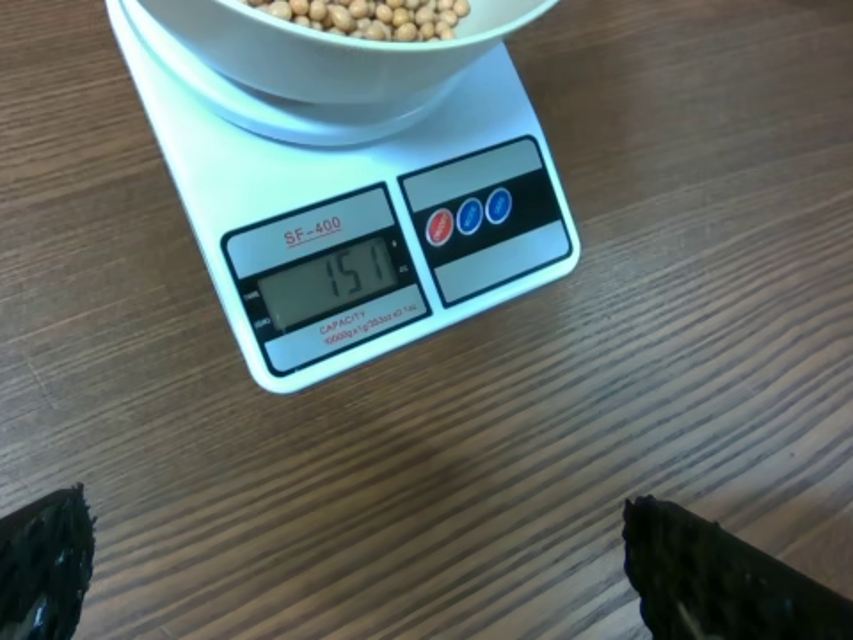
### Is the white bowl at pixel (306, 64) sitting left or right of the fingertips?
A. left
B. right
A.

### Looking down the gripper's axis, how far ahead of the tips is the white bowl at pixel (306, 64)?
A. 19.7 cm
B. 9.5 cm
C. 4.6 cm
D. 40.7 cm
B.

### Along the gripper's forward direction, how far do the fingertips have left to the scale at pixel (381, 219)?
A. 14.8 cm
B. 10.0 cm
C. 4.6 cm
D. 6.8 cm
A.

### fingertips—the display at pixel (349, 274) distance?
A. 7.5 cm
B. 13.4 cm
B.

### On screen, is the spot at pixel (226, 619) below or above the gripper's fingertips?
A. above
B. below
B.

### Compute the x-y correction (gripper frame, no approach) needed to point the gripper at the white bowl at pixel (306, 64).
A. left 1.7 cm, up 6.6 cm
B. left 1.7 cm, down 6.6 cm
A.

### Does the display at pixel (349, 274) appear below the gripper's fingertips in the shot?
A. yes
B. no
B.

